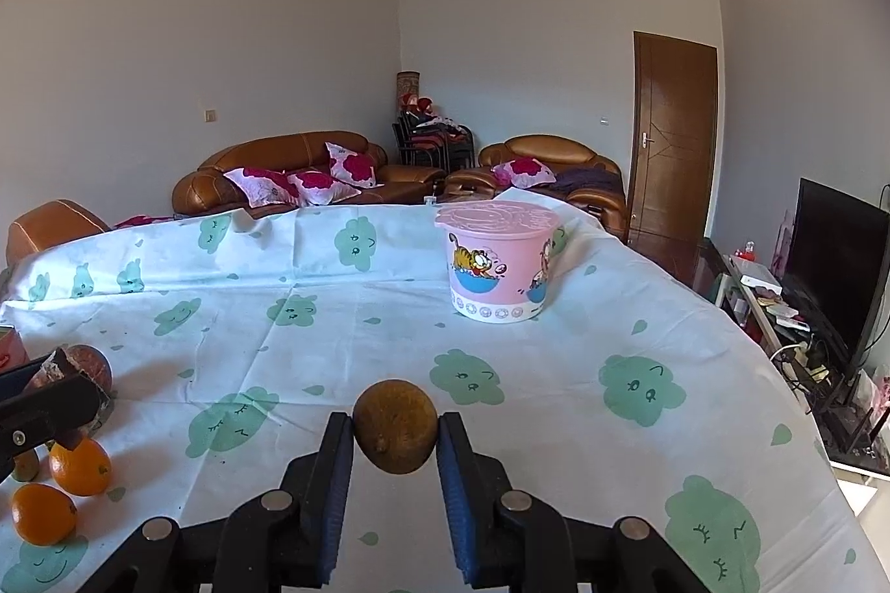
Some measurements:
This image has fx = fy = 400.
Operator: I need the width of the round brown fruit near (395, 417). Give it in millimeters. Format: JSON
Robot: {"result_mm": 24}
